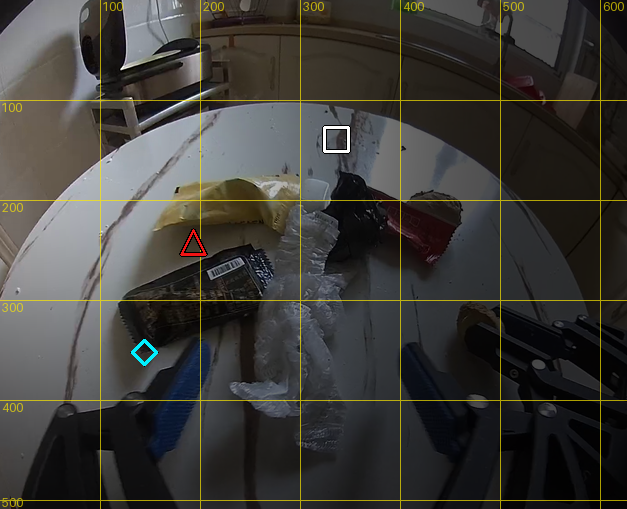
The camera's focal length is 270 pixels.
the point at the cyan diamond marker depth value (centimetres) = 12.8
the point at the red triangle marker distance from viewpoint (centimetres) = 18.6
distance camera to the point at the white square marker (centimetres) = 30.1
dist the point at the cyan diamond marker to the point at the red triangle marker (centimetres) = 8.5
